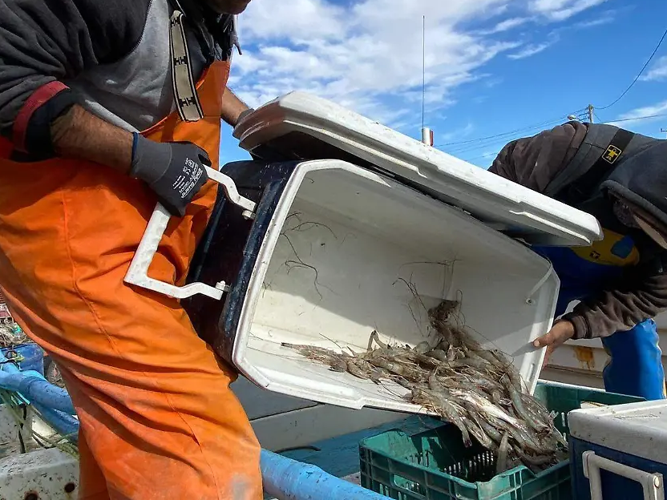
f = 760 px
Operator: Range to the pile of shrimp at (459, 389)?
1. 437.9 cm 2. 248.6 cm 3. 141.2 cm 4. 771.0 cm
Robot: 3
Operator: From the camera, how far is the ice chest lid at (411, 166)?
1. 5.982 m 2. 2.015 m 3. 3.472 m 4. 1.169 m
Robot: 4
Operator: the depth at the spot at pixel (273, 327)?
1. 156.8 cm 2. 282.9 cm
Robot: 1
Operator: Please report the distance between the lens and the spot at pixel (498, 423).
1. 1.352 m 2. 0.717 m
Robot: 1
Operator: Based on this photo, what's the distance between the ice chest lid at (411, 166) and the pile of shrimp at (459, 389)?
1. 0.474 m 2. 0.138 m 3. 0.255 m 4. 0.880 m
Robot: 1
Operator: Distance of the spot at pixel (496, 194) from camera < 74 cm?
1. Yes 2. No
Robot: 2
